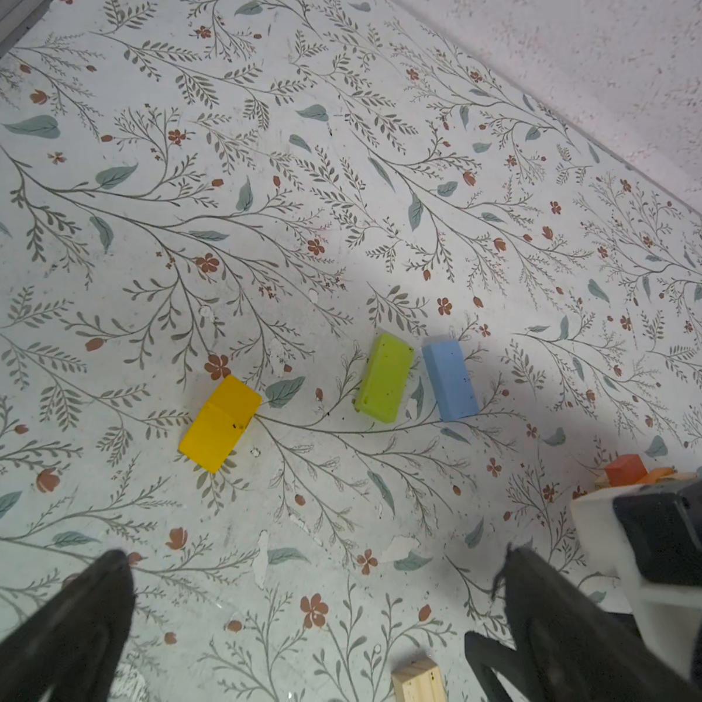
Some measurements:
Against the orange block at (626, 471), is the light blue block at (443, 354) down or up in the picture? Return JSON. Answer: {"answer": "up"}
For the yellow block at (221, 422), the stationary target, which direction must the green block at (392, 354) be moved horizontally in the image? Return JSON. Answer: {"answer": "left"}
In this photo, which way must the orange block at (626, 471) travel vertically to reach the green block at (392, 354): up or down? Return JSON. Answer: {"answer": "up"}
